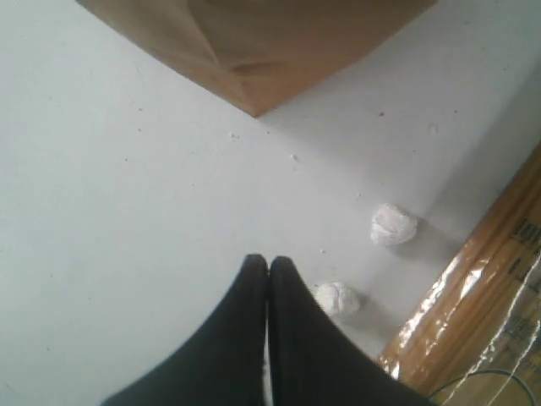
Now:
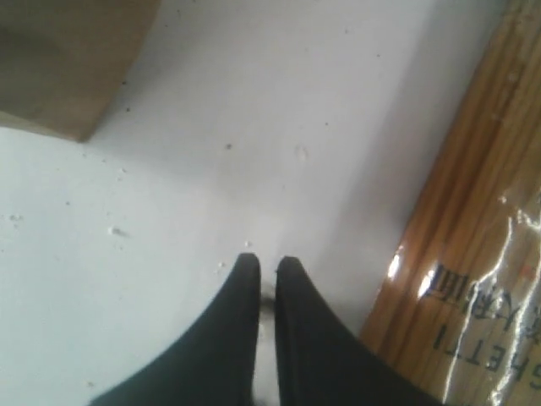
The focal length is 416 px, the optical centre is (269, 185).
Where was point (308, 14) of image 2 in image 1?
[457, 31]
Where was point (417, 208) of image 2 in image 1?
[513, 180]
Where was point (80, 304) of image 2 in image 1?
[261, 203]
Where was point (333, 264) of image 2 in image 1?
[439, 212]
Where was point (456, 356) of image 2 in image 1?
[523, 284]
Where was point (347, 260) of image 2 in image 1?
[450, 211]
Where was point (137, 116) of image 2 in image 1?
[322, 85]
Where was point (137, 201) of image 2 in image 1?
[310, 142]
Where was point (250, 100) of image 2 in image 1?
[403, 85]
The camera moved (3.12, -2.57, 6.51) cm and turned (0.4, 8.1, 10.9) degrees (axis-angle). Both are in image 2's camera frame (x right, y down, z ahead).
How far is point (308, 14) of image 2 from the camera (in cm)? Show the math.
In image 1: (457, 31)
Lens distortion: small
With the camera's turn undone = (457, 31) rotated by (-0.4, -8.1, -10.9) degrees = (360, 16)
Disparity in x = 360 − 308 = 52 px
Pixels from centre = 360 − 269 = 91 px
Depth = (focal length × move right − pixels from centre × move ahead) / disparity = (416 × 3.12 − 91 × 6.51) / 52 = (1297.92 − 592.41) / 52 = 705.51 / 52 = 13.6 cm
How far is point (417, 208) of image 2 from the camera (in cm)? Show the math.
In image 1: (513, 180)
Lens distortion: small
With the camera's turn undone = (513, 180) rotated by (-0.4, -8.1, -10.9) degrees = (435, 146)
Disparity in y = 146 − 208 = -62 px
Pixels from centre = 146 − 185 = -39 px
Depth = (focal length × move down − pixels from centre × move ahead) / disparity = (416 × (-2.57) − (-39) × 6.51) / (-62) = (-1069.12 − (-253.89)) / (-62) = -815.23 / (-62) = 13.1 cm
